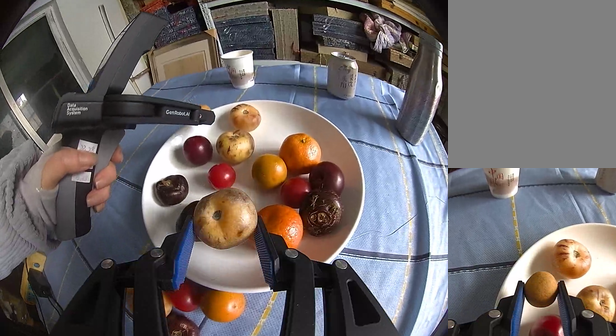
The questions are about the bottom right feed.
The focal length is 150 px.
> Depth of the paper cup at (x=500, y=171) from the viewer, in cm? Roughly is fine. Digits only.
21
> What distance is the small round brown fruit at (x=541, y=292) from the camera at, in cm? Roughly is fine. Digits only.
11
